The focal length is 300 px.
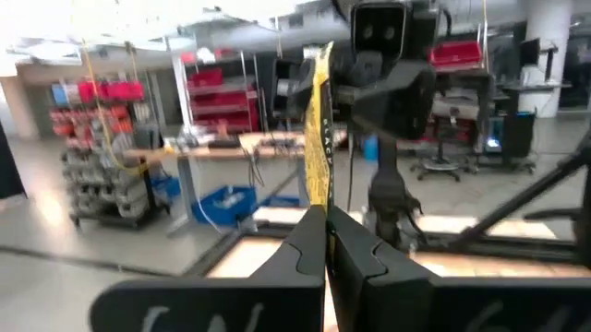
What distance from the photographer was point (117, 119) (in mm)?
2637

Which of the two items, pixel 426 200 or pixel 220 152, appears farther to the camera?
pixel 426 200

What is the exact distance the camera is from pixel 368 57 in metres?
0.260

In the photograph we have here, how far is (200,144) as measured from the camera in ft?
8.370

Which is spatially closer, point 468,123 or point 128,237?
point 468,123

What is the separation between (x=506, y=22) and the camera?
13.163 ft

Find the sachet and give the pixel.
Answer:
(319, 138)

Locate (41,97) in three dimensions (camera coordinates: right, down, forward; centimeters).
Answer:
(-406.0, -112.9, 467.4)

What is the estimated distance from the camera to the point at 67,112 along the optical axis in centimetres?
281.1

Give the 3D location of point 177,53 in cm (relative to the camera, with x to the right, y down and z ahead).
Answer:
(-199.7, -192.3, 493.8)

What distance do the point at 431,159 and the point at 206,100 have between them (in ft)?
11.844

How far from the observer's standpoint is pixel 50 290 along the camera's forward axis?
208.9 cm

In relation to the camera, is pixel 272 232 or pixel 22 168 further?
pixel 22 168

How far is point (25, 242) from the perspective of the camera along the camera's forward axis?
286.0cm

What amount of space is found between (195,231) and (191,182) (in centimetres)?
50.7

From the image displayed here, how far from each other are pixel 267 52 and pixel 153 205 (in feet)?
10.110

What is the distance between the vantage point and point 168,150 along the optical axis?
2425 mm

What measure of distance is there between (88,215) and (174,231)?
1014mm
